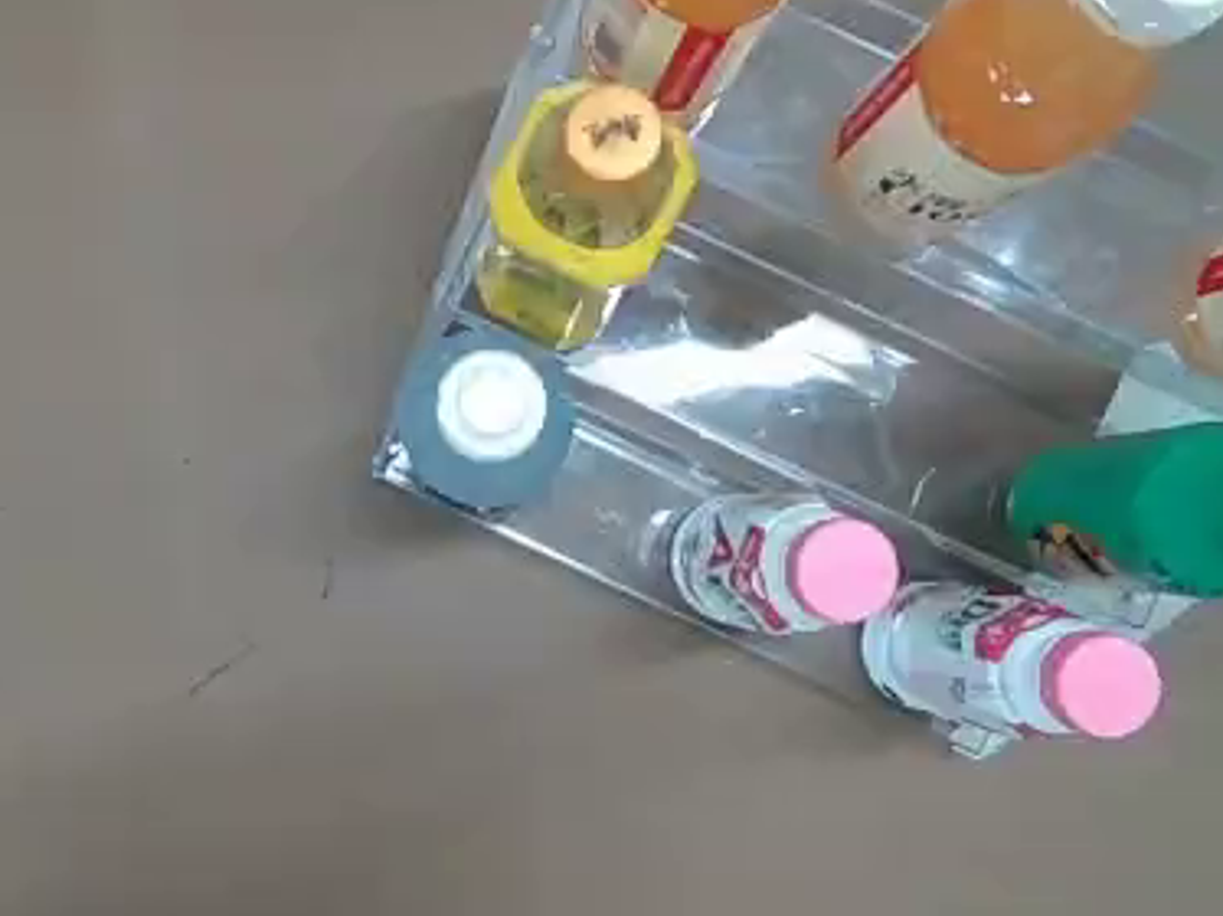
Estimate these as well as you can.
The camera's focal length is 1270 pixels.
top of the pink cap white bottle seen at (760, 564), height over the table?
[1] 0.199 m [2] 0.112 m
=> 1
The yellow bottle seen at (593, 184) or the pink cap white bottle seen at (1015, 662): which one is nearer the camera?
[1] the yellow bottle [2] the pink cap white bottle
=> 1
